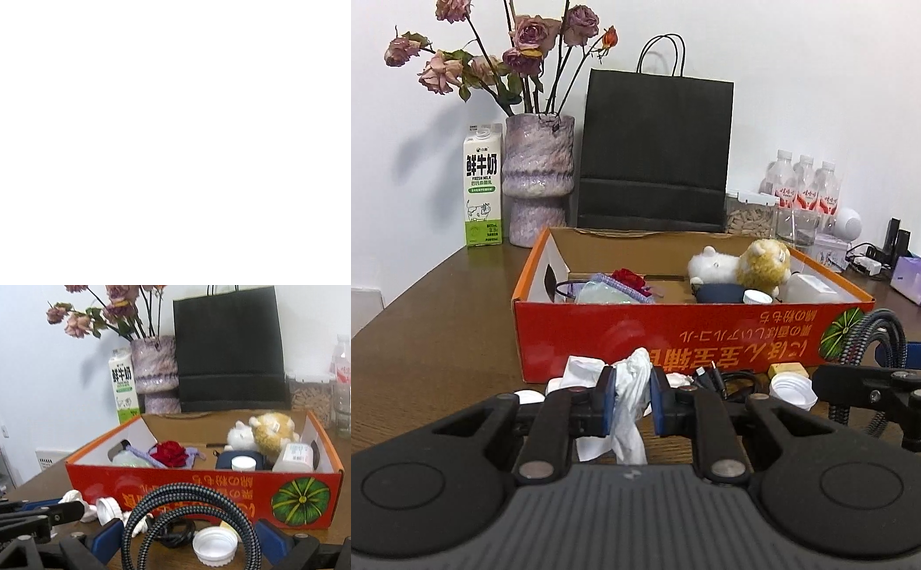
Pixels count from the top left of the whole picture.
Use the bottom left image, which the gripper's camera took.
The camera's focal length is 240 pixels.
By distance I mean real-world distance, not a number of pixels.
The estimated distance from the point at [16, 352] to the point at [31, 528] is 1321 mm.
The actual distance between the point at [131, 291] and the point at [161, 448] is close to 384 mm.
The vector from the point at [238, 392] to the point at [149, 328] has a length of 276 mm.
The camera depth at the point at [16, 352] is 1079 mm.
